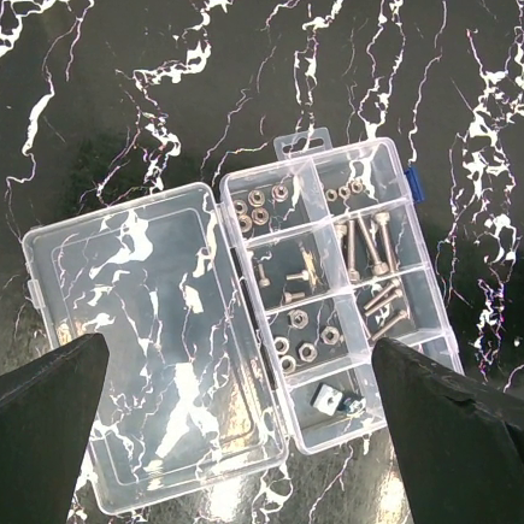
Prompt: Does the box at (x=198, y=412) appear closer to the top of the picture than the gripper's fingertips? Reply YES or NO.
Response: NO

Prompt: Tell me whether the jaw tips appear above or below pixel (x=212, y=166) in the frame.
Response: below

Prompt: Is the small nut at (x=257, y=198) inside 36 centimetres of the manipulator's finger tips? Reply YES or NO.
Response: YES

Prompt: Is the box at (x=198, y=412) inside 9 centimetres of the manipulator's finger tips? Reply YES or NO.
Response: NO

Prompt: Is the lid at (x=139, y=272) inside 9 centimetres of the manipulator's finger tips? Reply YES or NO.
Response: NO

